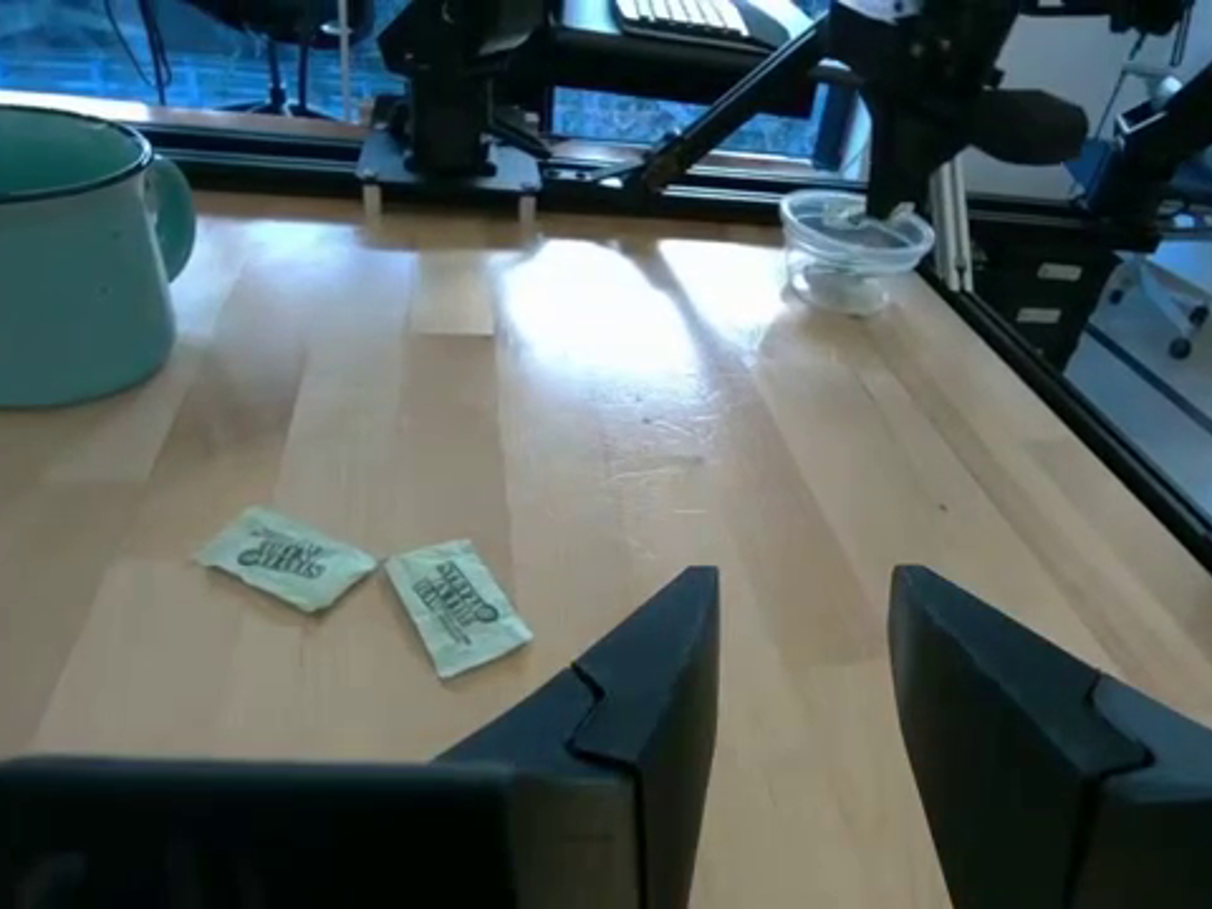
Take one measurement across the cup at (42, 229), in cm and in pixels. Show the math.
Physical size ≈ 13.3 cm
Edges: (42, 109), (42, 405)
Size in pixels = 405 - 109 = 296 px
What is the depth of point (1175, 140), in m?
0.69
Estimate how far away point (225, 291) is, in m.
0.45
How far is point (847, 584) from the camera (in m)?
0.34
